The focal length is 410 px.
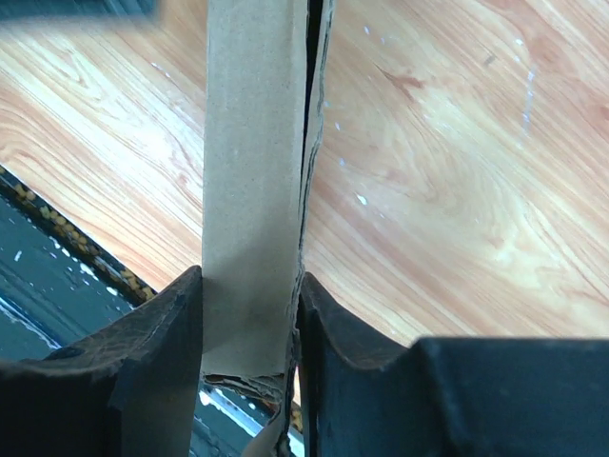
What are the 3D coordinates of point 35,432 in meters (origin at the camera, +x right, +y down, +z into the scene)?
(-0.031, 0.024, 0.044)

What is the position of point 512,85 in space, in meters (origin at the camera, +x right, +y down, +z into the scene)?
(0.115, -0.080, 0.238)

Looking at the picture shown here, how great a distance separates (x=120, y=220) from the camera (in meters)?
0.260

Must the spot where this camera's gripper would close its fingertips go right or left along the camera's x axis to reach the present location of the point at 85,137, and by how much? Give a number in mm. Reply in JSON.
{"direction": "left", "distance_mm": 120}

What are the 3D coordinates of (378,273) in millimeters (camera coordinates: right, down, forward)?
(46, 29, 266)

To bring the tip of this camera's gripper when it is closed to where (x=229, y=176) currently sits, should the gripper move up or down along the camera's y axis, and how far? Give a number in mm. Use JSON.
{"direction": "up", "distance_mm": 33}

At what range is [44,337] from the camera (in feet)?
0.912

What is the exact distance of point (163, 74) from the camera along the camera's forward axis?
238mm

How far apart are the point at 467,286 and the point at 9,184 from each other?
0.310 m

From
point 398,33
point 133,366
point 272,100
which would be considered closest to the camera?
point 133,366

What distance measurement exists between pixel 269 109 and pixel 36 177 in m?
0.216

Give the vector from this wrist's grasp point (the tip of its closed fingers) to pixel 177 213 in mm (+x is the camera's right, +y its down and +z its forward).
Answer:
(-63, -27, 110)

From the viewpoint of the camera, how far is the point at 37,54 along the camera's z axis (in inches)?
9.28

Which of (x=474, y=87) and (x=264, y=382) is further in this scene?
(x=474, y=87)

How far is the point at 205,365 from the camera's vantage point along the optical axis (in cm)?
13.4

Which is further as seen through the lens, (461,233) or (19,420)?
(461,233)

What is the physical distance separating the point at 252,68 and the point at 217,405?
25.4 cm

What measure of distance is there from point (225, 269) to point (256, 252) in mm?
12

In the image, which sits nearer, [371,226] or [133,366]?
[133,366]

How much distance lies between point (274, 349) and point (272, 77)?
3.34 inches

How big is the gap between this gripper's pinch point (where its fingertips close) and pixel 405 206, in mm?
138

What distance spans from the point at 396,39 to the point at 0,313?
32.1 cm

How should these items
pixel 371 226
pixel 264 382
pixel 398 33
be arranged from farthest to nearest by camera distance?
1. pixel 371 226
2. pixel 398 33
3. pixel 264 382

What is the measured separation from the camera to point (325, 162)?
0.818 feet

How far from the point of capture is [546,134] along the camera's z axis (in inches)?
9.60

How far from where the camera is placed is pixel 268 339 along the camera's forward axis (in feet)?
0.435

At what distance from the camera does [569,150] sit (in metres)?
0.246
